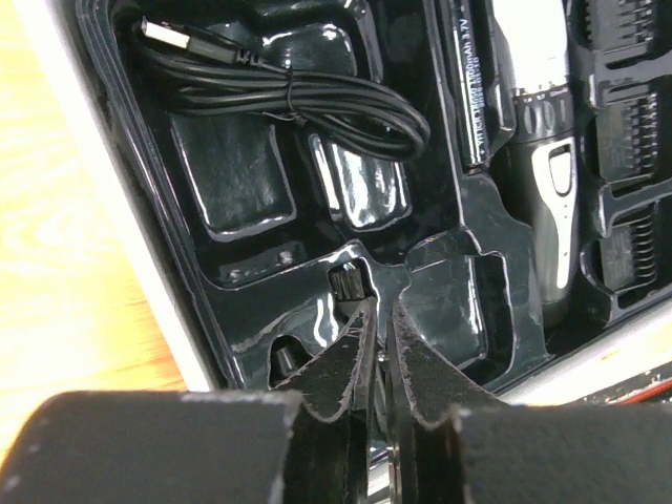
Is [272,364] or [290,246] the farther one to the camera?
[290,246]

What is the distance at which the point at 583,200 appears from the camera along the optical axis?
0.683ft

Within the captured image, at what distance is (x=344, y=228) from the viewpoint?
0.183 metres

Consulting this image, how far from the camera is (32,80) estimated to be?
17.2 centimetres

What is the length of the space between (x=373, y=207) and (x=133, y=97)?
0.102 m

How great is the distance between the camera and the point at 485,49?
0.557ft

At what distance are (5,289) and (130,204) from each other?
0.087 metres

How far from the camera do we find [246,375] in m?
0.164

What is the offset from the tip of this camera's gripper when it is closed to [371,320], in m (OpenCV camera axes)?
(-0.006, -0.001, -0.030)

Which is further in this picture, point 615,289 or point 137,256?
point 615,289

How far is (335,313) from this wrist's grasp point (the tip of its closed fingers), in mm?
28

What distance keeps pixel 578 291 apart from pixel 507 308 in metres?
0.058

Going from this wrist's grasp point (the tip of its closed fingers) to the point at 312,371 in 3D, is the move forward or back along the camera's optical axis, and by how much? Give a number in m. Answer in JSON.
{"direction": "back", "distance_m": 0.060}

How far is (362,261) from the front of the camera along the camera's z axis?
0.171m

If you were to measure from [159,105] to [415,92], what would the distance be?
9.2 centimetres

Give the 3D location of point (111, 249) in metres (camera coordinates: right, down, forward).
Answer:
(-0.089, -0.001, 0.192)

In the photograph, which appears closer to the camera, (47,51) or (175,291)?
(47,51)

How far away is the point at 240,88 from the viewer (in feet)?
0.532

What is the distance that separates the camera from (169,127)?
0.578ft

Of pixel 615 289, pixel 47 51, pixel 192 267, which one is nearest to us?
pixel 47 51

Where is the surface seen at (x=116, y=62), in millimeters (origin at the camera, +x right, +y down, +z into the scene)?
(-60, -52, 131)

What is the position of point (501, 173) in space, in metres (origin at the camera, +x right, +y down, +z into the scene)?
(0.074, -0.035, 0.197)

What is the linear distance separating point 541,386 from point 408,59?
0.536 feet

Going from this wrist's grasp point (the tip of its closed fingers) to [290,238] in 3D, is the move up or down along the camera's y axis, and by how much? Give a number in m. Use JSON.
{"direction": "up", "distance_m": 0.024}

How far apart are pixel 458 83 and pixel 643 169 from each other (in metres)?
0.119

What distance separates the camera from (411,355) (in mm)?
94

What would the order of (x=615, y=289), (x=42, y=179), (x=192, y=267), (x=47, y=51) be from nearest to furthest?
1. (x=47, y=51)
2. (x=192, y=267)
3. (x=42, y=179)
4. (x=615, y=289)
